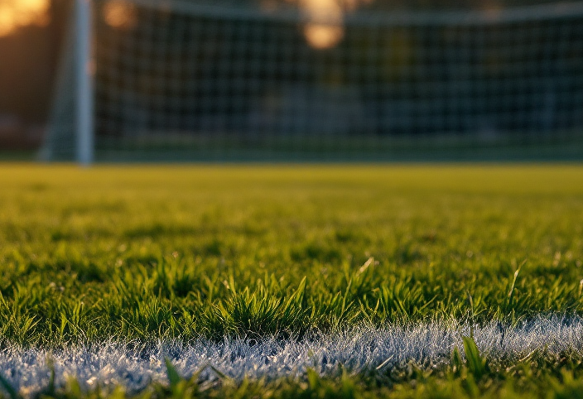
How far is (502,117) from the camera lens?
18858 mm

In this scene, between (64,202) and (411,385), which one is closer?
(411,385)

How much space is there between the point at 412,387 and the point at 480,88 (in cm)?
1837

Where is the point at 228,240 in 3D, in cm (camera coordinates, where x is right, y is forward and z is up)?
(-23, 297, -15)

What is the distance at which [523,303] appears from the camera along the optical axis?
185 centimetres

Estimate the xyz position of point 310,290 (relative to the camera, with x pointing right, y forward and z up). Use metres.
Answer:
(0.05, 1.99, -0.22)

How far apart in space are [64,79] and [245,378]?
15566 mm

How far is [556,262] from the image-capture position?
2397 mm

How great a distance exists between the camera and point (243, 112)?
876 inches

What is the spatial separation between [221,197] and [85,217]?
146 centimetres

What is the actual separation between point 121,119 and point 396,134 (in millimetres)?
7658

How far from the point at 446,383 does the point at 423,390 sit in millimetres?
46

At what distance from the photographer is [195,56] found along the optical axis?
72.7 ft

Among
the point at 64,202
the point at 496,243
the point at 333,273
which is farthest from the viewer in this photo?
the point at 64,202

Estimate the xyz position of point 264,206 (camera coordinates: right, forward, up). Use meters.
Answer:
(-0.15, 4.51, -0.04)

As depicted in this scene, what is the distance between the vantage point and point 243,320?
1719 millimetres

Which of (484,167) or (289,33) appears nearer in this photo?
(484,167)

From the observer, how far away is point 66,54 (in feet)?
52.6

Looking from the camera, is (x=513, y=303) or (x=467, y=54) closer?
(x=513, y=303)

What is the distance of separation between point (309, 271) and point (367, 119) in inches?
722

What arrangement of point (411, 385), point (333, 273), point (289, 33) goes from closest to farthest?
point (411, 385) → point (333, 273) → point (289, 33)

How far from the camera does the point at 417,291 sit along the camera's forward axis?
193cm

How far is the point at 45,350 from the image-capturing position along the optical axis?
159cm
